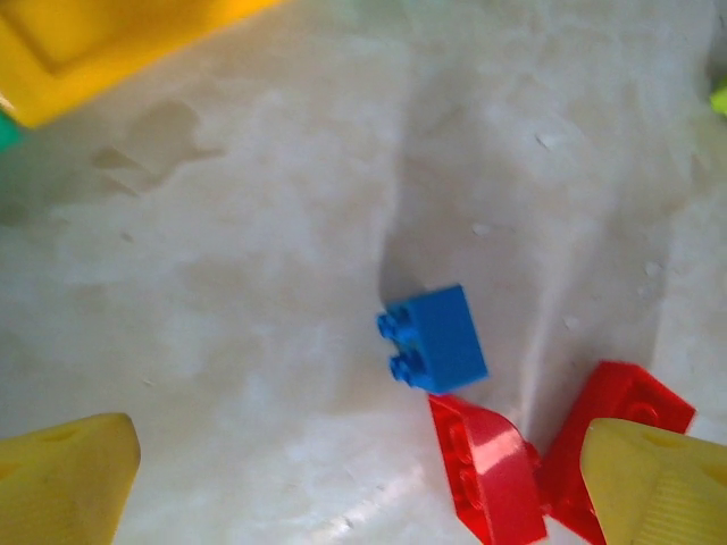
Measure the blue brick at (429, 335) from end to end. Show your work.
Real size ≈ 3.2 cm
Edges: (417, 295), (446, 392)
Size in pixels = sqrt((446 - 417)^2 + (392 - 295)^2) = 101 px
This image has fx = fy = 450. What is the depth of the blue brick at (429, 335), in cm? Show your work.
Distance = focal length * real size / size in pixels = 450 * 3.2 / 101 = 14.3 cm
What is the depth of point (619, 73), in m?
0.204
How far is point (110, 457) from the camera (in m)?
0.084
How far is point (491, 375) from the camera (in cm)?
17.7
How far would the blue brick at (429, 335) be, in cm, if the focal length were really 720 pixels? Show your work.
Distance = focal length * real size / size in pixels = 720 * 3.2 / 101 = 22.8 cm
